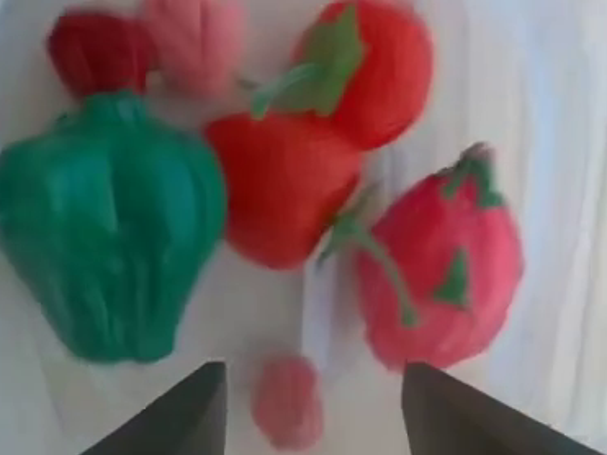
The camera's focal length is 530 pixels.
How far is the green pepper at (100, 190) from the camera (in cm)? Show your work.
Physical size ≈ 4.7 cm
Edge pixels: (56, 121), (181, 315)
Size in the image = sqrt((181 - 56)^2 + (315 - 121)^2) = 231 px
Depth = focal length * physical size / size in the image = 530 * 4.7 / 231 = 10.8 cm
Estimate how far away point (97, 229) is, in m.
0.10
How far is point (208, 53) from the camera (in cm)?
12.0
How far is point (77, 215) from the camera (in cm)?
10.0
